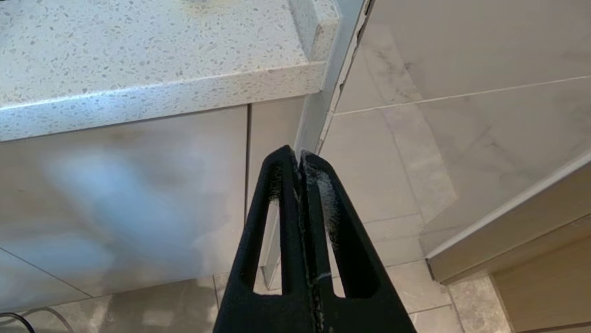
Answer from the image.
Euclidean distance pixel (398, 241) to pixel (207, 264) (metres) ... 0.384
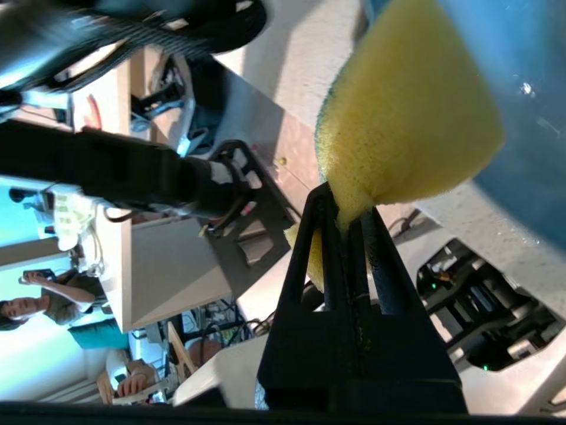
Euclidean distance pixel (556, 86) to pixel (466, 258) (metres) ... 0.882
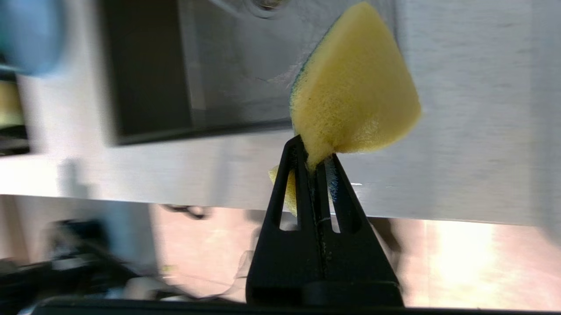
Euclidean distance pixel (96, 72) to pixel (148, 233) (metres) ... 1.782
